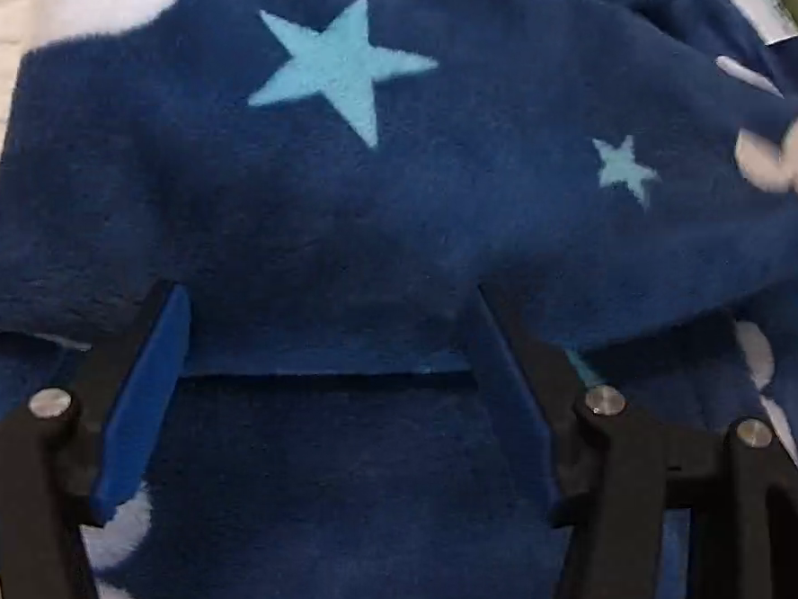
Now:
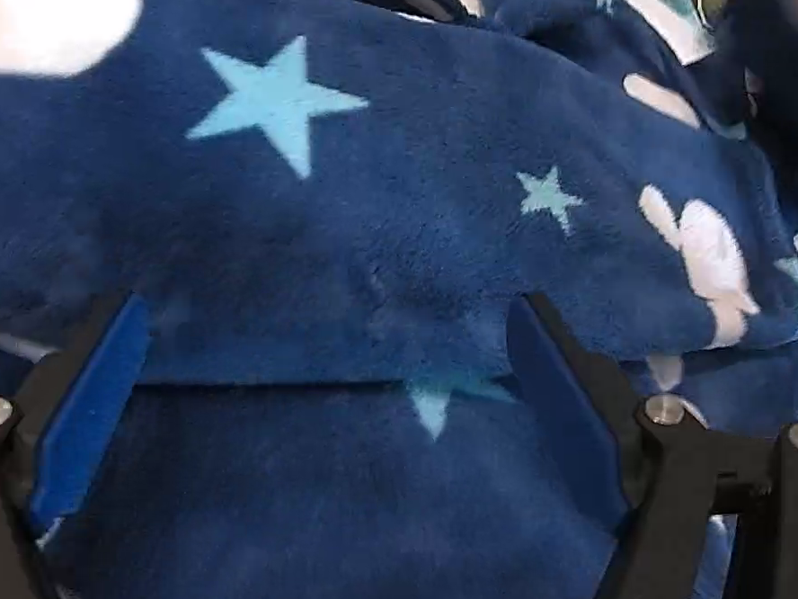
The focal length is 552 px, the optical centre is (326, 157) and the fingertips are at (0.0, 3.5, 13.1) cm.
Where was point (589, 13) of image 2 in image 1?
out of view
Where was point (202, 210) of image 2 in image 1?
[263, 180]
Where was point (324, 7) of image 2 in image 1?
out of view
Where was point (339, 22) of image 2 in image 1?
out of view
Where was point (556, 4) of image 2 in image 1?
out of view
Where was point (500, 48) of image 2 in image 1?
[574, 9]
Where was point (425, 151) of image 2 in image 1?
[497, 117]
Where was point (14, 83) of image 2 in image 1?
[69, 51]
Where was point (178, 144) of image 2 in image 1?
[237, 111]
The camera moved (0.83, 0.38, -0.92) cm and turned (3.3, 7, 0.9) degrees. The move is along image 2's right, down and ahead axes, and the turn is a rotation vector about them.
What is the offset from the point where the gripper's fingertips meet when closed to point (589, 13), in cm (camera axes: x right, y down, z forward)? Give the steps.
In image 1: out of view, so can't triangulate
Depth by eye ≈ 25.9 cm
Right of the camera ≈ 13.8 cm
Down from the camera ≈ -7.5 cm
Offset = (right, down, depth) − fingertips = (13.8, -7.5, 25.9) − (0.0, 3.5, 13.1) = (13.8, -11.0, 12.8) cm
Would closing now pinch that exact spot? no
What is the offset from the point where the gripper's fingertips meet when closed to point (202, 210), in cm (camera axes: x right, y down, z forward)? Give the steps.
In image 1: (263, 180)
Lens distortion: too large to triangulate
Depth by eye ≈ 13.9 cm
Right of the camera = (x − centre x) × depth ÷ focal length = (202 − 326) × 13.9 ÷ 552 = -3.1 cm
Down from the camera = (y − centre y) × depth ÷ focal length = (210 − 157) × 13.9 ÷ 552 = 1.3 cm
Offset = (right, down, depth) − fingertips = (-3.1, 1.3, 13.9) − (0.0, 3.5, 13.1) = (-3.1, -2.2, 0.8) cm
Would closing now pinch that exact spot? maybe
